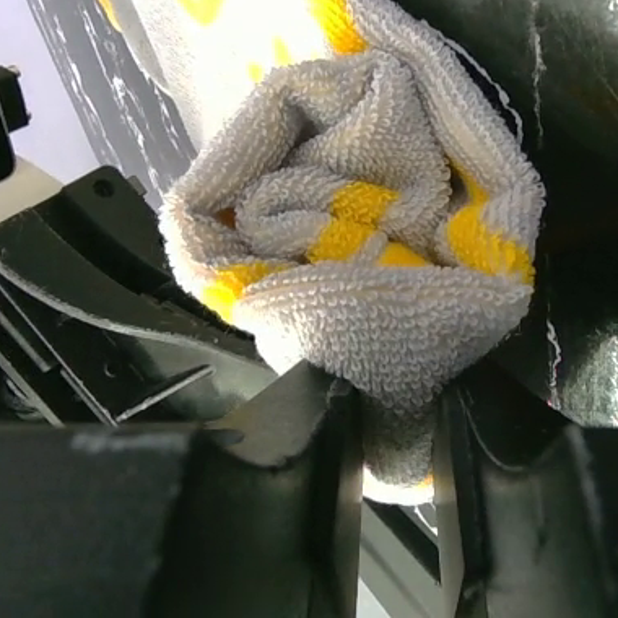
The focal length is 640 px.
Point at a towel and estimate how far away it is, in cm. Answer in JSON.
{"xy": [353, 215], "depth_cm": 11.2}
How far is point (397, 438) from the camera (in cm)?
10.3
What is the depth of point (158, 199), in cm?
44.2
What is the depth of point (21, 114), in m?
0.23
